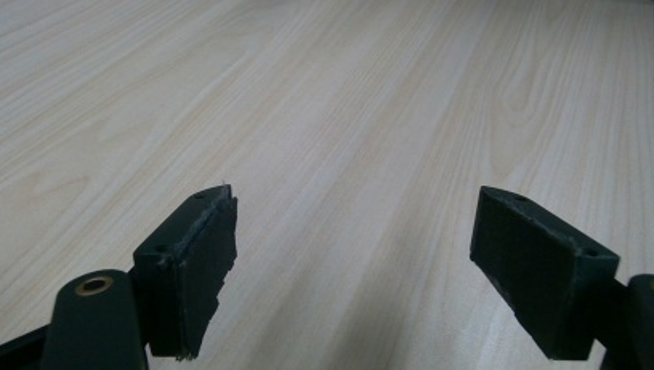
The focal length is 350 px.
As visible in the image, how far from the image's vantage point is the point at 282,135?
178mm

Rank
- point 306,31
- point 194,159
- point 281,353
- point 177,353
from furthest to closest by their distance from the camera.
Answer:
1. point 306,31
2. point 194,159
3. point 281,353
4. point 177,353

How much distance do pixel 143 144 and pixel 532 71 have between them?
8.97 inches

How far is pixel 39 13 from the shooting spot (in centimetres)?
23.1

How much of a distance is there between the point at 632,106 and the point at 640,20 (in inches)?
3.96

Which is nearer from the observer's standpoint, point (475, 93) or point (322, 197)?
point (322, 197)

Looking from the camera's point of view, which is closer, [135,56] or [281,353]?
[281,353]

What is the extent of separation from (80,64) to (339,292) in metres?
0.200

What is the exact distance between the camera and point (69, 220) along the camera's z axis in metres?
0.147

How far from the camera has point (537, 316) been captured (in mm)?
72

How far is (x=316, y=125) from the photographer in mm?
183

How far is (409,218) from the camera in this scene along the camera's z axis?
0.504ft

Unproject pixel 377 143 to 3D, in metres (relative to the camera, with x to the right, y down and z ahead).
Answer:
(0.026, -0.021, 0.177)

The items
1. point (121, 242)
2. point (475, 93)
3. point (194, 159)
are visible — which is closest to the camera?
point (121, 242)

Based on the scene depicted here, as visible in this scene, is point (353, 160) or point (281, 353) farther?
point (353, 160)

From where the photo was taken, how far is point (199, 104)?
0.188m

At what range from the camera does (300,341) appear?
12.4 centimetres

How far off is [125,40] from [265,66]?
9.3 centimetres

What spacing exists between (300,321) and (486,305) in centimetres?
7.1

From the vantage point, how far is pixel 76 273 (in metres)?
0.134

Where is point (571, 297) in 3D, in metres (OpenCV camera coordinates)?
(0.045, 0.021, 0.064)

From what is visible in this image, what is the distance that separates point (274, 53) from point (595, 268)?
19.7 cm

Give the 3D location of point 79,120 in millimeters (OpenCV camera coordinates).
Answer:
(-129, -33, 178)
